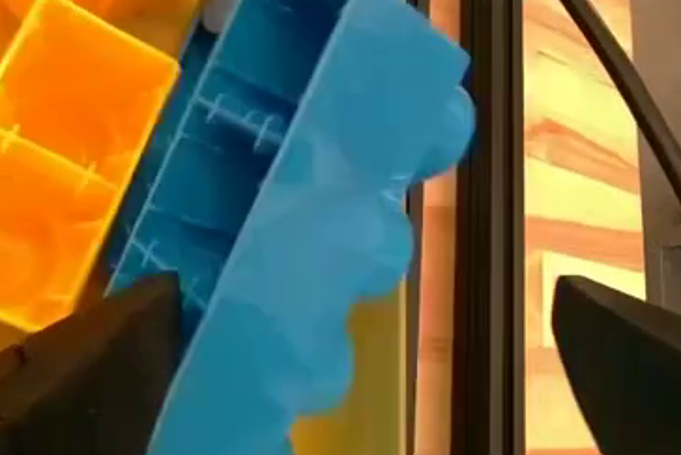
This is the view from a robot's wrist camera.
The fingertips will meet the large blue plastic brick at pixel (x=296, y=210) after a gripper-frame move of 0.013 m to the left, 0.018 m up and 0.002 m back.
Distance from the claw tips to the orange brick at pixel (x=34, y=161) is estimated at 0.072 m.
